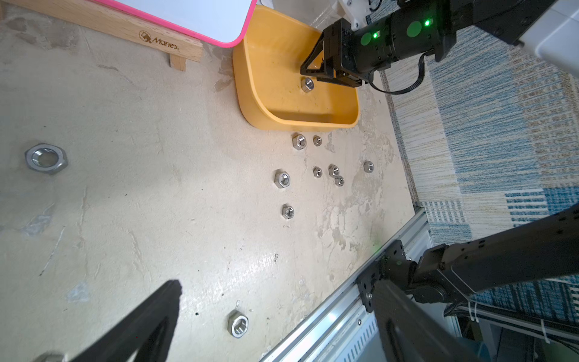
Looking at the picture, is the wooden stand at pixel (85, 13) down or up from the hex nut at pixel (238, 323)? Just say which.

Up

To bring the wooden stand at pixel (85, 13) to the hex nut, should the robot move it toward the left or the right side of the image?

Right

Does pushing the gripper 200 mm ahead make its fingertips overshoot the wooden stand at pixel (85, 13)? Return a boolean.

True

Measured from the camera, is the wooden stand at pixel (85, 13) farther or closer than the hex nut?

Closer

